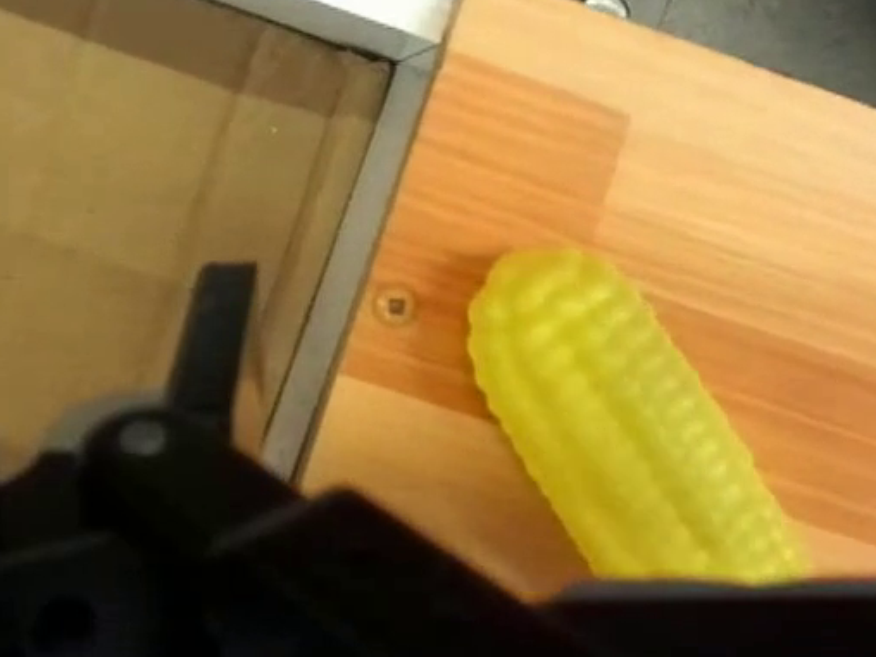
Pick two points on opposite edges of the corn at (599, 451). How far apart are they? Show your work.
Real span ≈ 3.2 cm
Endpoints: (541, 490), (701, 384)
Apparent span = sqrt((701 - 541)^2 + (490 - 384)^2) = 192 px
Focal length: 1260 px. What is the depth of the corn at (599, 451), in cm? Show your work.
Depth = focal length * real span / apparent span = 1260 * 3.2 / 192 = 21.0 cm
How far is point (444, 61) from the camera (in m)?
0.23
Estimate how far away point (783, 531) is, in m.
0.22
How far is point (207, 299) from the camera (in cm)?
13.9
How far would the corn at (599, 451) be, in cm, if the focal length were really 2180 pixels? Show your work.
Depth = focal length * real span / apparent span = 2180 * 3.2 / 192 = 36.3 cm
